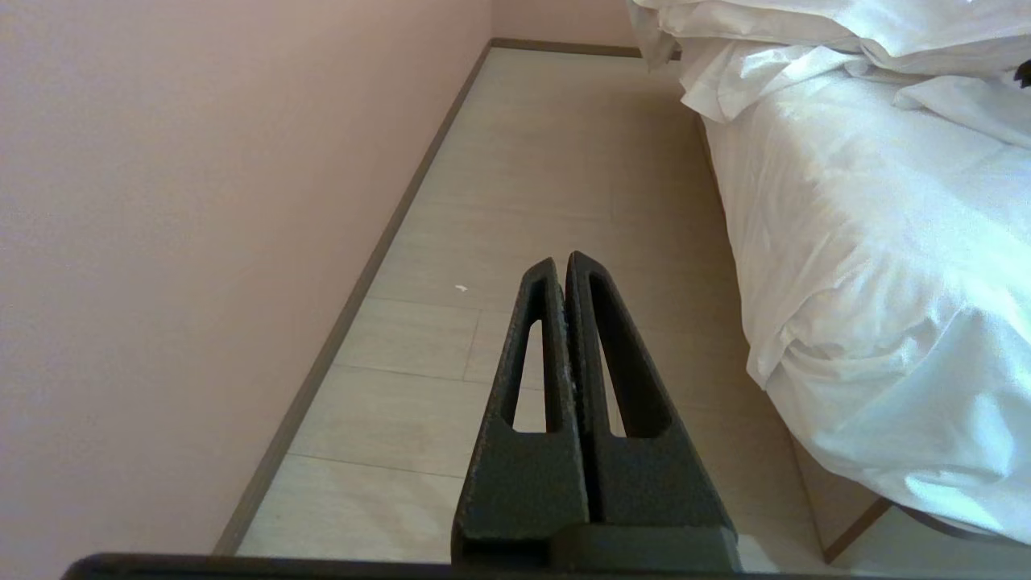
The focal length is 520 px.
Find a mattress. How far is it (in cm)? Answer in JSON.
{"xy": [875, 194], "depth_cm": 48.7}
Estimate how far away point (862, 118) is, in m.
0.58
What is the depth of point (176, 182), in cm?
56.1
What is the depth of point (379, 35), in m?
1.06
